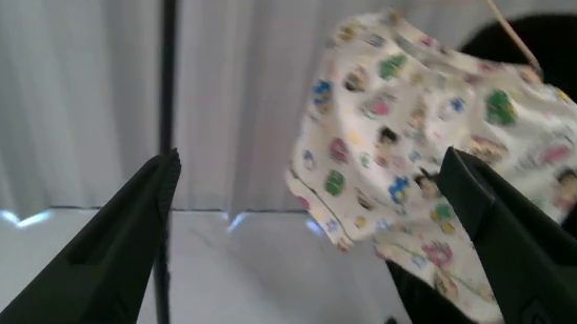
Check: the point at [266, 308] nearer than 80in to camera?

Yes

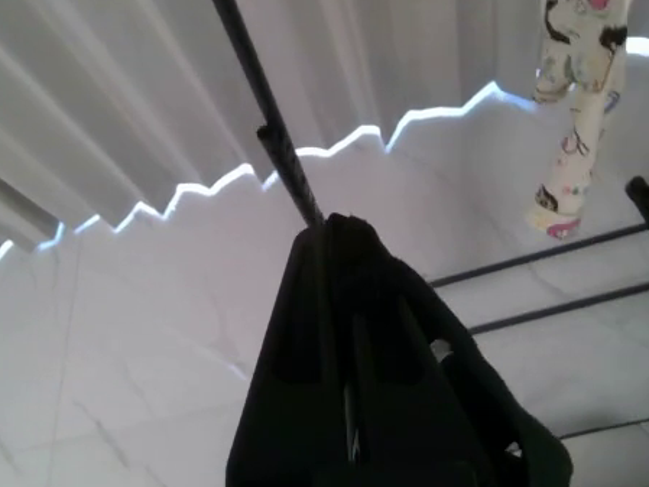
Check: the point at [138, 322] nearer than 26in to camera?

No

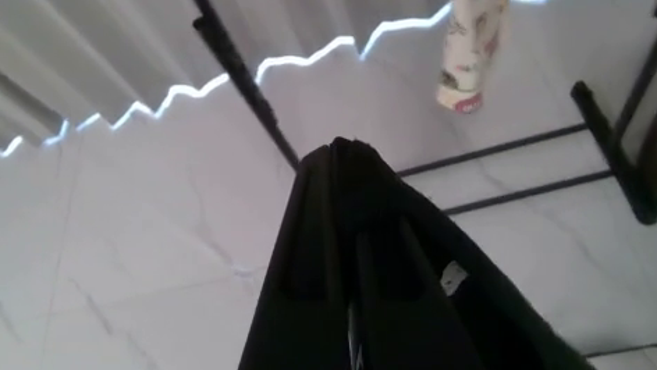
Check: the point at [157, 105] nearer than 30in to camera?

No

